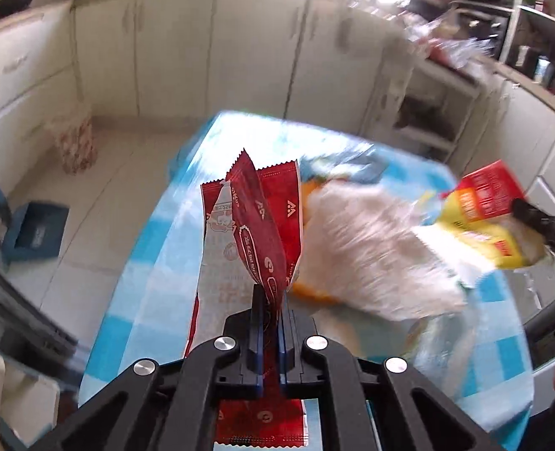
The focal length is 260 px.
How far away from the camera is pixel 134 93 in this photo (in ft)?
3.262

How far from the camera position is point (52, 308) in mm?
499

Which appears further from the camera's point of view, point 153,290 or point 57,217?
point 57,217

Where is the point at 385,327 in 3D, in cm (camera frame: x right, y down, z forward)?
(10.1, 9.4, 21.3)

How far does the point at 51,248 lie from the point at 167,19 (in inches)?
39.13

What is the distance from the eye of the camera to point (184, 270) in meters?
0.216

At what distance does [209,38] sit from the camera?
0.838 m

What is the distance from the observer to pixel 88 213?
29.44 inches

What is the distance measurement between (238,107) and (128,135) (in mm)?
588

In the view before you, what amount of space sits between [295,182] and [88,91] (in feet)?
4.692

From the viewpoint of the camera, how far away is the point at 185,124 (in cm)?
115.0

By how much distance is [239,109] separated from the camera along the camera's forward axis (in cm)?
109.7

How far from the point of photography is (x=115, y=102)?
3.328ft

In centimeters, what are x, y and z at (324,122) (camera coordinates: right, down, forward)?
(22.4, -47.8, 112.9)

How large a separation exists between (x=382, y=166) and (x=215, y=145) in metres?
0.239

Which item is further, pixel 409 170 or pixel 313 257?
pixel 409 170

